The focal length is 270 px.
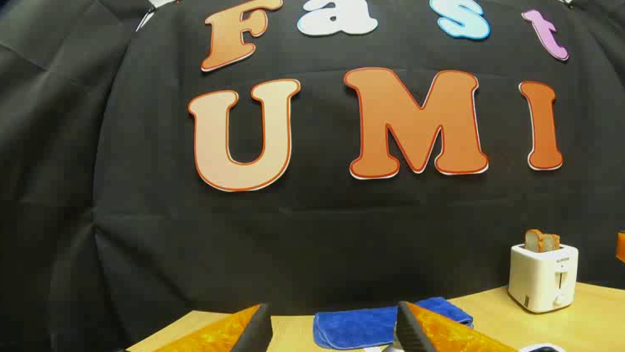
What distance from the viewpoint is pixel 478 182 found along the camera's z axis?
582 millimetres

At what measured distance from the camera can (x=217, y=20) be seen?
656 mm

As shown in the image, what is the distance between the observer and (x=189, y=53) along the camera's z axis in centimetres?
65.7

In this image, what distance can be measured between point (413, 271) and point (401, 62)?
0.604 metres

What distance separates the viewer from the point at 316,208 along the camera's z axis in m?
0.598

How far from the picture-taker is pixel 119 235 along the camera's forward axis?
2.002 ft

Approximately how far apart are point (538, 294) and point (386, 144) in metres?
0.534

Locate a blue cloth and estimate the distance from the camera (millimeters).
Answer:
(375, 325), 480 millimeters

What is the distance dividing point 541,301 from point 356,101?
2.246 feet

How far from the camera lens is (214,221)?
0.608m

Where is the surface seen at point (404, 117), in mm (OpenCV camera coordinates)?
(217, -162, 600)

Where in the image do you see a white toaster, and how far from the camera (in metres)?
(543, 275), 0.368 metres

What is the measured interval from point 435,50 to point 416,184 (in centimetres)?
43.3

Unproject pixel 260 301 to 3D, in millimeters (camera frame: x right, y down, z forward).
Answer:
(-134, 349, 592)

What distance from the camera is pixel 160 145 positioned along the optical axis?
0.633 m

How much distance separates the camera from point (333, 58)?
62.5 cm
